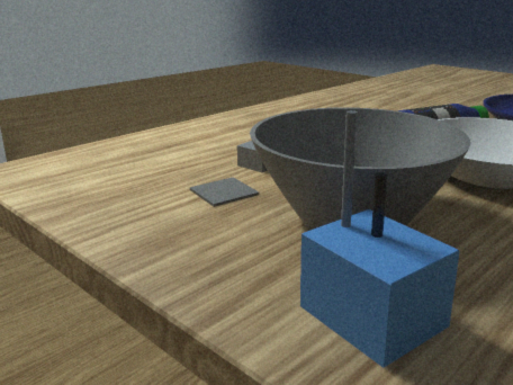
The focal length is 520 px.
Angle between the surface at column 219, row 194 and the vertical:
90 degrees
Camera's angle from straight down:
67 degrees
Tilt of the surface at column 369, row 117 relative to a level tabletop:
68 degrees
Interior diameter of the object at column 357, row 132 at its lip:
15.9 cm
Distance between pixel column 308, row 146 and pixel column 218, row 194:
9.1 cm
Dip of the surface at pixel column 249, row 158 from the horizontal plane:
90 degrees
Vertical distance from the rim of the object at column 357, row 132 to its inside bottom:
6.8 cm
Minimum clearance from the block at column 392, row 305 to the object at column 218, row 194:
15.6 cm
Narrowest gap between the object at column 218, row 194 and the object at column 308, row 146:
4.2 cm
